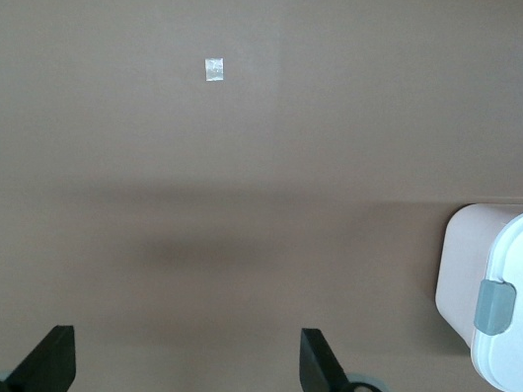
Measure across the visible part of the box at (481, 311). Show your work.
Real span ≈ 22.3 cm
Edge pixels: (481, 204), (481, 374)
Span in pixels = 374 - 204 = 170 px
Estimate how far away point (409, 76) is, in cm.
53.2
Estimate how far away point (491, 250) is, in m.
0.449
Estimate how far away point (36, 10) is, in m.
0.509
